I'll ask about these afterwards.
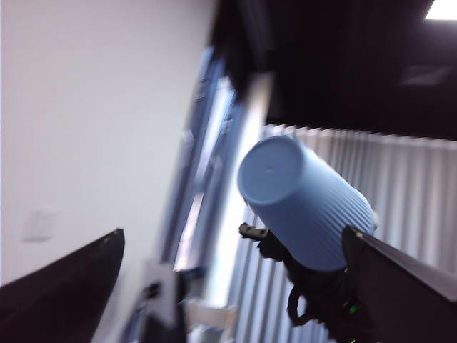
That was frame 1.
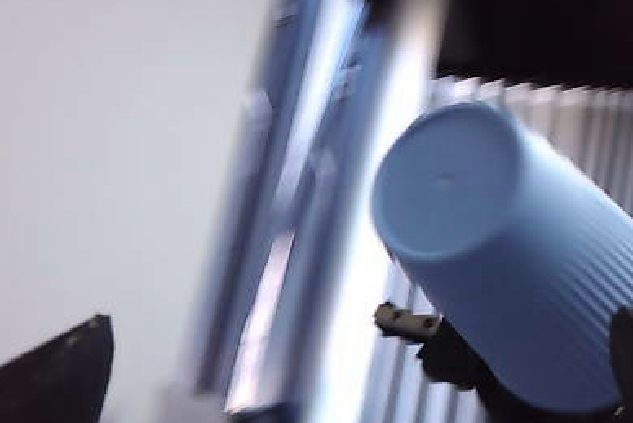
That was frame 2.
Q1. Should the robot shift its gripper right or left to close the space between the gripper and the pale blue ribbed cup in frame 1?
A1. right

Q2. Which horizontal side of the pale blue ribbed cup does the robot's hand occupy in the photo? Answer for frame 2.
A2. left

